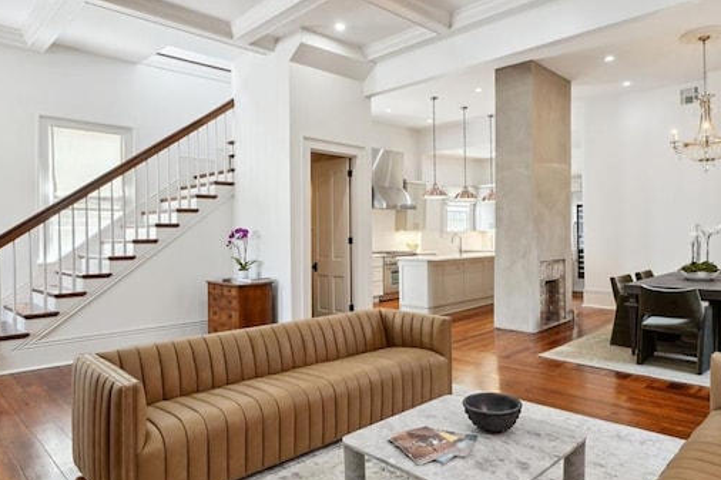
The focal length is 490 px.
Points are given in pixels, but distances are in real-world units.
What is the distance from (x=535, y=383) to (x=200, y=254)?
417cm

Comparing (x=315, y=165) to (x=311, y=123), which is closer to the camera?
(x=311, y=123)

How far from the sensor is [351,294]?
251 inches

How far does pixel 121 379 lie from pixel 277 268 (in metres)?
3.48

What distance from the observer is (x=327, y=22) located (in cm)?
522

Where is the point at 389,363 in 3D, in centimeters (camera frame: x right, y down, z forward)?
(20, 83, 325)

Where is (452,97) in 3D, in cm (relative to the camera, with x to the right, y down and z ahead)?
(147, -227, 763)

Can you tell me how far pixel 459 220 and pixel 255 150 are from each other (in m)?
6.20

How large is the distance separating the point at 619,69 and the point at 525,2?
8.15 ft

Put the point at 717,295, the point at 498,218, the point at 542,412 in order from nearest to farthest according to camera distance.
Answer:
the point at 542,412, the point at 717,295, the point at 498,218

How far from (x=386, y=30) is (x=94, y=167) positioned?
4226 mm

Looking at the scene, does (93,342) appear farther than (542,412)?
Yes

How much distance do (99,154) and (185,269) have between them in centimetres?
213

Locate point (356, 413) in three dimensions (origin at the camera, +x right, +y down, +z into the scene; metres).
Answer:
(-0.02, 1.06, 3.00)

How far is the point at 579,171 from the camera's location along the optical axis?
10.8 metres

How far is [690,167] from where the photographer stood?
688 centimetres

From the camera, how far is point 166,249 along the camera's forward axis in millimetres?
5904

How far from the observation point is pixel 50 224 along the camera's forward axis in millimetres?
6280

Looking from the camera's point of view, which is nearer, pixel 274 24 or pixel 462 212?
pixel 274 24

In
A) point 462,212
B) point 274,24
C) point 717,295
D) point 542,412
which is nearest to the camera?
point 542,412

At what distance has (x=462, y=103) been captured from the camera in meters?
7.96

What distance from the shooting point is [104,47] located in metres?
6.28

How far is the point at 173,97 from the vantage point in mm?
7241
